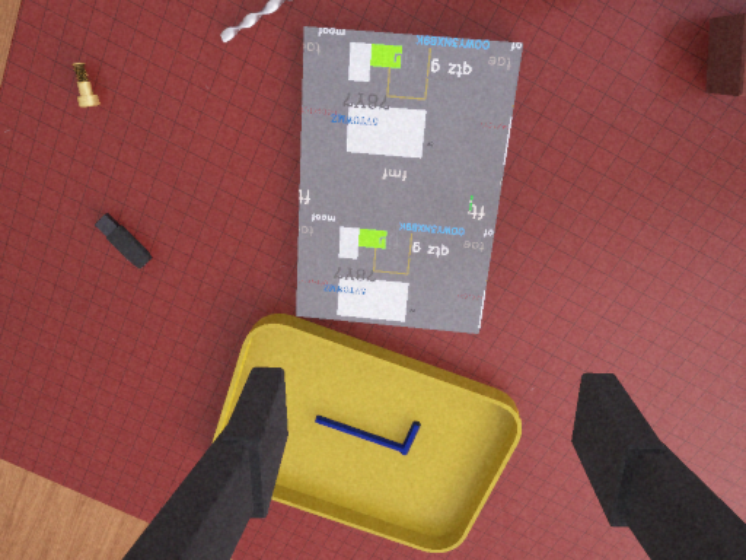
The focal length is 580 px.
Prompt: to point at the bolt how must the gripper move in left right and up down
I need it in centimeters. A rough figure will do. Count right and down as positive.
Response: [-20, -5]

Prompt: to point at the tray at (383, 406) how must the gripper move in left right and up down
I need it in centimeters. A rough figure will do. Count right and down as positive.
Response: [-1, 18]

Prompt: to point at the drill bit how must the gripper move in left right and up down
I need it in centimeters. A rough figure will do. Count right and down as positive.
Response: [-9, -9]

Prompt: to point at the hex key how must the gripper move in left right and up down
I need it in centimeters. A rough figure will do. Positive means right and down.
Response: [-2, 20]

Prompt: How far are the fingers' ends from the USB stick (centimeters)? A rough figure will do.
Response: 34

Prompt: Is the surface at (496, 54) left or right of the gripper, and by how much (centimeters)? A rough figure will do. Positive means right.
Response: 5

